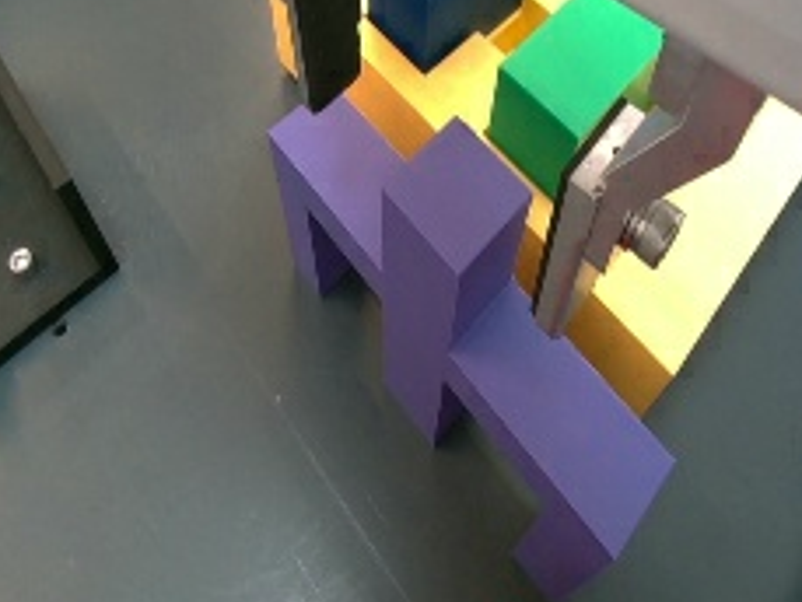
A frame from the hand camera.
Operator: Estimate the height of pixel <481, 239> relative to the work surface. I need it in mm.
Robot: 99
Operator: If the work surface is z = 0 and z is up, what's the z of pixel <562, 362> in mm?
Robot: 67
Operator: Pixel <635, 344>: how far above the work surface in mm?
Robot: 51
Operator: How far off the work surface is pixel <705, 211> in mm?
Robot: 54
